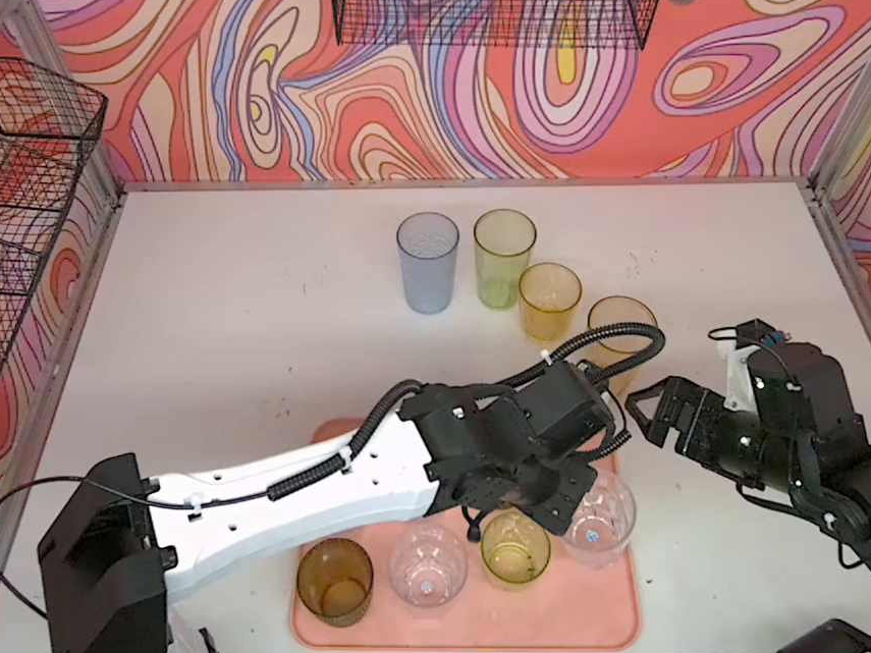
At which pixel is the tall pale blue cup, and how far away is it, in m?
(427, 240), 1.043 m
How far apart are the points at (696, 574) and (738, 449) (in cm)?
27.5
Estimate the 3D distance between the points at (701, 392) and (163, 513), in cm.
47.2
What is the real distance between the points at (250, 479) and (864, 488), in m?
0.423
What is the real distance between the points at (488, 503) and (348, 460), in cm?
12.0
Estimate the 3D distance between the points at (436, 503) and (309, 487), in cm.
10.5
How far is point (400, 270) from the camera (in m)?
1.024
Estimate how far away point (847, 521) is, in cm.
52.4
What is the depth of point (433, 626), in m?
0.813
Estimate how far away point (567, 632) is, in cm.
80.5
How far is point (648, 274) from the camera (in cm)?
112.1
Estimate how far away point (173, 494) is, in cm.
44.2
